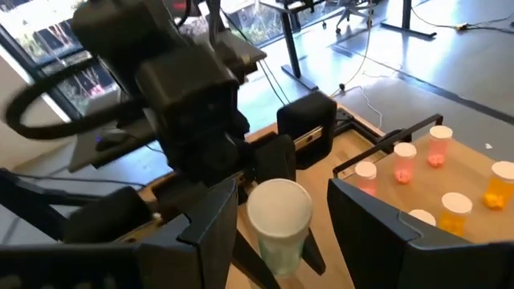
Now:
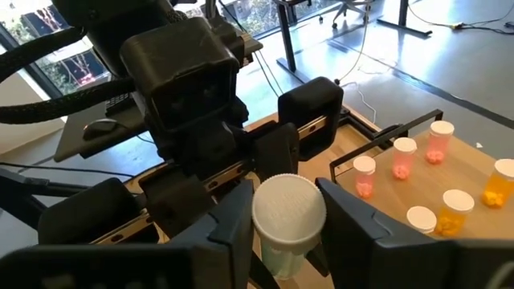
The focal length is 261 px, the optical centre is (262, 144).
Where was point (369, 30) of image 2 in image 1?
[372, 34]
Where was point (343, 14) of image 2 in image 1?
[346, 19]
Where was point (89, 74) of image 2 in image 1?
[98, 85]
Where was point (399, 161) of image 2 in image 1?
[400, 166]
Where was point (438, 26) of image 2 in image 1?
[442, 27]
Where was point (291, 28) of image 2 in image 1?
[294, 35]
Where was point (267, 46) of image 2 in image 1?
[271, 53]
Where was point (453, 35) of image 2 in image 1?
[457, 36]
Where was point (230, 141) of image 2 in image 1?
[233, 152]
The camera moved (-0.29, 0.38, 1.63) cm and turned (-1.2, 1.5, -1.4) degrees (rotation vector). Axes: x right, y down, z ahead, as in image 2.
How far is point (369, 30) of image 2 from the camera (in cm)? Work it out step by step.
Match in image 1: (372, 34)
Lens distortion: small
Corrected for the turn = (372, 34) rotated by (1.2, -1.5, 1.4) degrees = (368, 31)
Parallax in x = 368 − 369 = -1 px, too small to triangulate
Depth ≈ 295.7 cm
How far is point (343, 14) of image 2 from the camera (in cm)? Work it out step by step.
Match in image 1: (346, 19)
Lens distortion: small
Corrected for the turn = (346, 19) rotated by (1.2, -1.5, 1.4) degrees = (342, 15)
Parallax in x = 342 − 343 = -1 px, too small to triangulate
Depth ≈ 338.3 cm
